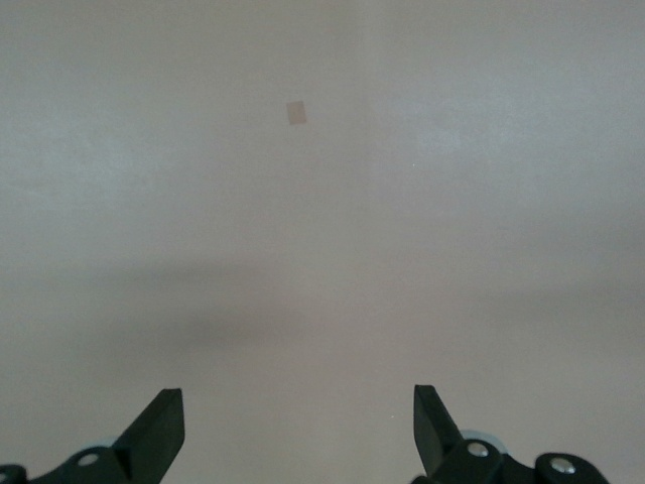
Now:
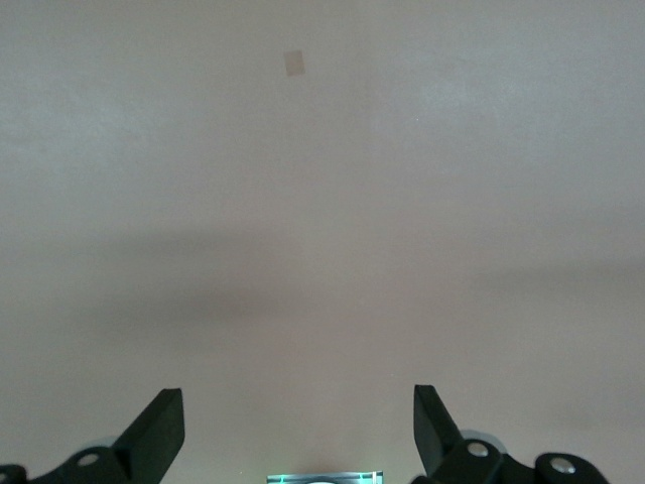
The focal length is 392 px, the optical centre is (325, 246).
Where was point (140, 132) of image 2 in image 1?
[148, 176]
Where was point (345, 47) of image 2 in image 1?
[344, 99]
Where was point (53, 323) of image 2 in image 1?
[53, 362]
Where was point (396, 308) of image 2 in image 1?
[396, 347]
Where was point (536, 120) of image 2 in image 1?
[527, 165]
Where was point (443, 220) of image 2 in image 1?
[441, 261]
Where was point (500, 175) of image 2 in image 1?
[495, 218]
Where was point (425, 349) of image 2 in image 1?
hidden
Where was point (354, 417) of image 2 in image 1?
[354, 461]
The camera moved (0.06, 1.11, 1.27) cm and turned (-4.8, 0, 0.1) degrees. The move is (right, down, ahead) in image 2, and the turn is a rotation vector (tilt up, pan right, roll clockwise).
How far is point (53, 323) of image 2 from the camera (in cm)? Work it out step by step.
In image 1: (53, 362)
Lens distortion: small
With the camera's turn undone = (53, 362) rotated by (4.8, 0, -0.1) degrees = (59, 328)
Shift in x = 59 − 53 = 6 px, too small to triangulate
Depth by eye ≈ 58.7 cm
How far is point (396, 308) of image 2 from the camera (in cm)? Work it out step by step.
In image 1: (396, 347)
Lens distortion: small
With the camera's turn undone = (396, 347) rotated by (4.8, 0, -0.1) degrees = (395, 313)
Shift in y = 313 − 308 = 5 px, too small to triangulate
Depth by eye ≈ 58.2 cm
